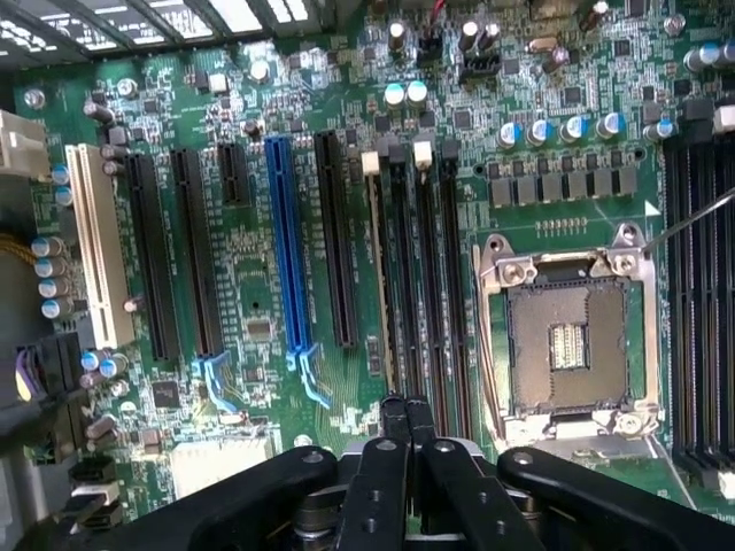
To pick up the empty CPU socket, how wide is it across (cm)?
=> 5 centimeters
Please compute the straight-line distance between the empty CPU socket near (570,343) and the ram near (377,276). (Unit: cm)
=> 9 centimeters
